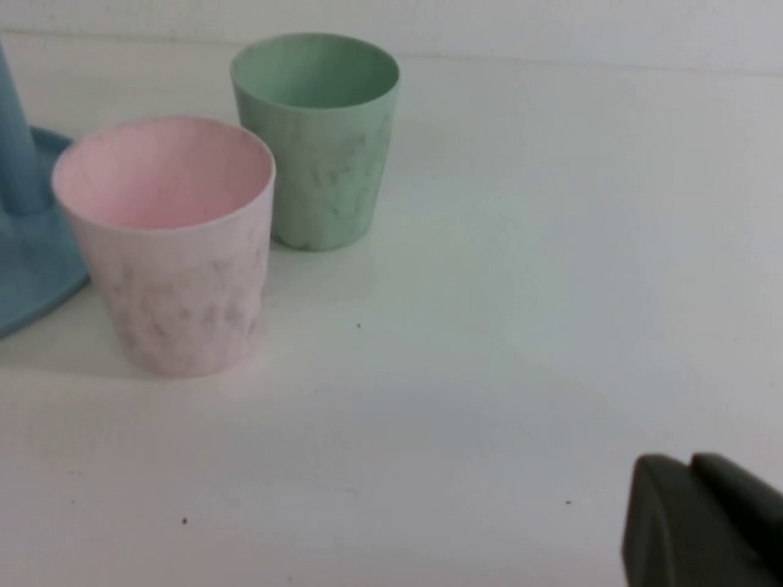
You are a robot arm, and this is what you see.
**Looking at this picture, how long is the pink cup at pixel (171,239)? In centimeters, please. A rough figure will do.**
10cm

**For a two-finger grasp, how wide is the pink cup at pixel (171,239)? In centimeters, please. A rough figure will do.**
7cm

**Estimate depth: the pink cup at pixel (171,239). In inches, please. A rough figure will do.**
10in

